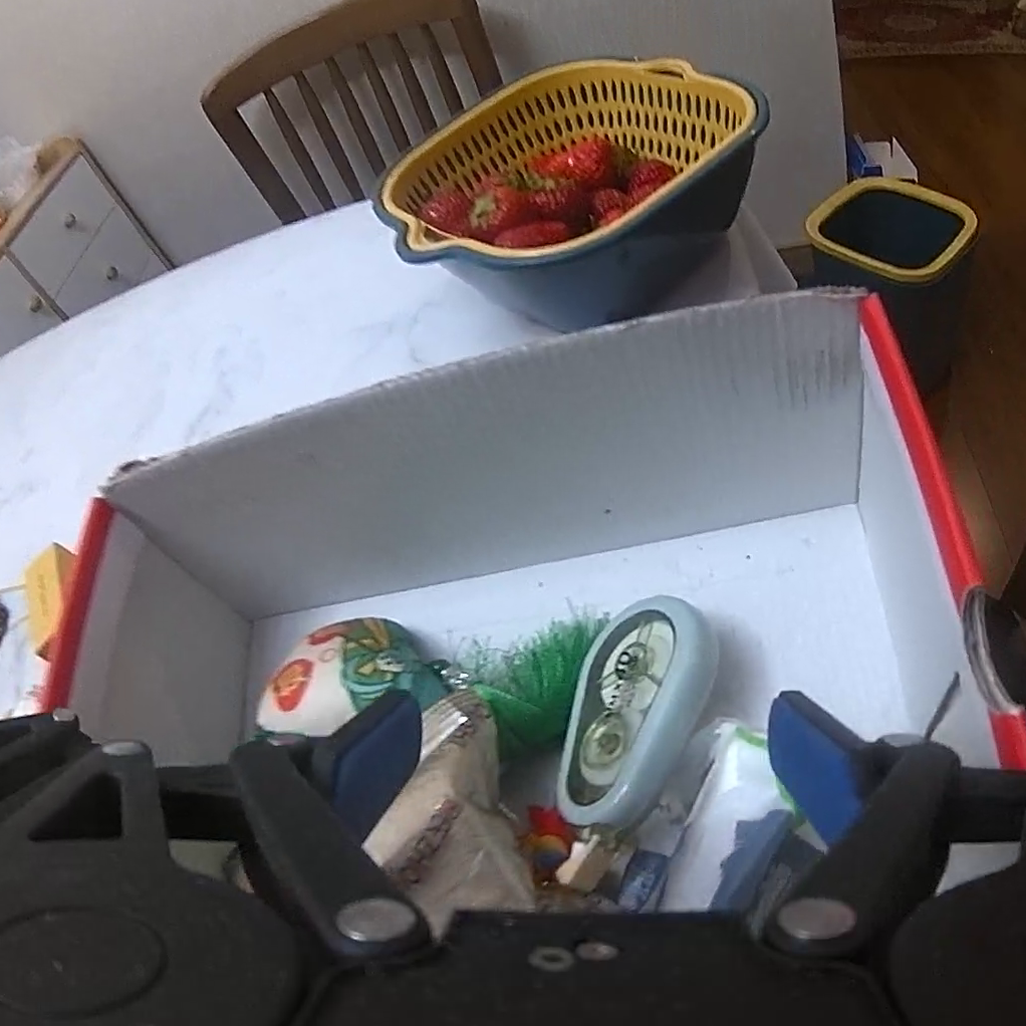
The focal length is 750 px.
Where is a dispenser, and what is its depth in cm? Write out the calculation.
Location: (635, 710)
Edges: (584, 829), (679, 598)
Size in pixels = √((679 - 584)² + (829 - 598)²) = 250 px
True size ≈ 8.0 cm
Depth = focal length × true size / size in pixels = 750 × 8.0 / 250 = 24.0 cm
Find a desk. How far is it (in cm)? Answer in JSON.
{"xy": [214, 328], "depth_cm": 47.9}
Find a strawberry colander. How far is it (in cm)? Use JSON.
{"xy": [575, 178], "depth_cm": 36.2}
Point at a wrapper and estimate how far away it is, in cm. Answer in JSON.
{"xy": [746, 770], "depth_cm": 19.4}
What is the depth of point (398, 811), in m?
0.20
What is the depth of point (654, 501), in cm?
27.0
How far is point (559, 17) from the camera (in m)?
0.95
